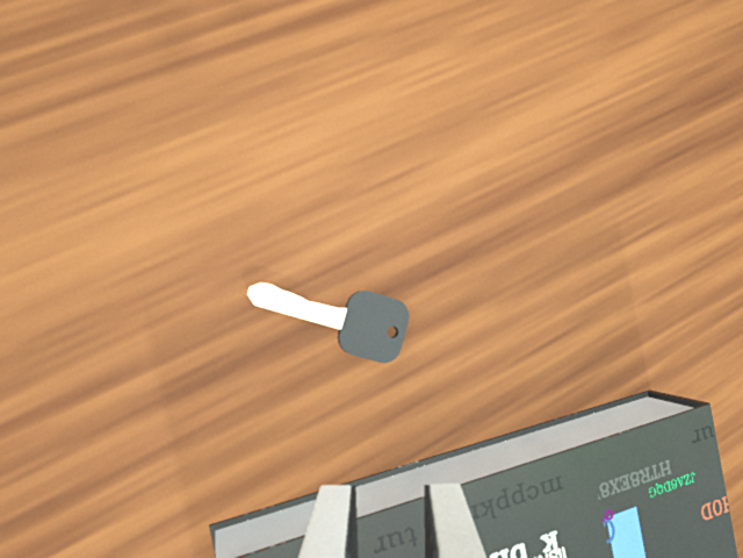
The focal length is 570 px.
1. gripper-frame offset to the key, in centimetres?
1.2 to the left, 2.9 up, 6.7 forward
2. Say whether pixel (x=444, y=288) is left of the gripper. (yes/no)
no
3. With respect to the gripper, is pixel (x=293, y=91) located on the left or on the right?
left
